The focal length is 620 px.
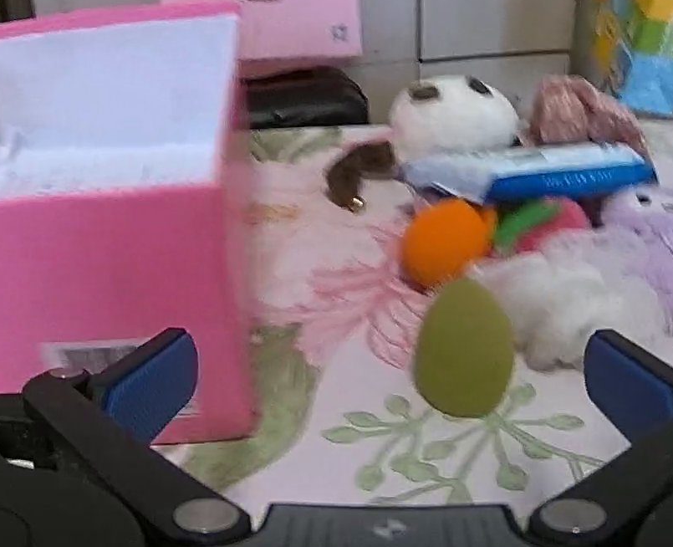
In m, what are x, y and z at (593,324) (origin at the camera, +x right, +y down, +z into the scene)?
(0.102, 0.022, 0.234)

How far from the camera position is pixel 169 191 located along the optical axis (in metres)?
0.17

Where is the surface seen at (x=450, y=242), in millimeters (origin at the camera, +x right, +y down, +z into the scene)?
(52, -14, 283)

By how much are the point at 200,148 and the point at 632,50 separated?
2.163 ft

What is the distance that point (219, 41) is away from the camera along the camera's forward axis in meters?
0.40

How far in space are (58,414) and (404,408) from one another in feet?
0.57

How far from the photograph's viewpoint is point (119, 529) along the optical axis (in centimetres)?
6.2

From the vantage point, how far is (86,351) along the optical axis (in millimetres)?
194

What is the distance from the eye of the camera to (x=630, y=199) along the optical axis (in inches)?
12.02

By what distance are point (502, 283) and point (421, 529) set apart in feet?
0.63

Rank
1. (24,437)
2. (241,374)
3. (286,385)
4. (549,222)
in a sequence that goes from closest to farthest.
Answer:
(24,437)
(241,374)
(286,385)
(549,222)

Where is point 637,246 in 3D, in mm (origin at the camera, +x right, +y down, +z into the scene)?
(142, -10, 272)

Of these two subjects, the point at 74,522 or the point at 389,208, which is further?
the point at 389,208

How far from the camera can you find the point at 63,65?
39.9cm

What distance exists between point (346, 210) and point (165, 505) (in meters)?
0.31

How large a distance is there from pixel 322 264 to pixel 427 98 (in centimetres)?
12.7

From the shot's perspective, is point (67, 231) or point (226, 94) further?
point (226, 94)

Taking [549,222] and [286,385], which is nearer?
[286,385]

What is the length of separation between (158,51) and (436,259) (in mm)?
253

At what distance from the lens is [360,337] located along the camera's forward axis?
0.28 m

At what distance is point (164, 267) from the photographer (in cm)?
17.9

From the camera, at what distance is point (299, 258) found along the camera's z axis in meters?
0.33

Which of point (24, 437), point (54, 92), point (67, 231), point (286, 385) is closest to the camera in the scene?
point (24, 437)
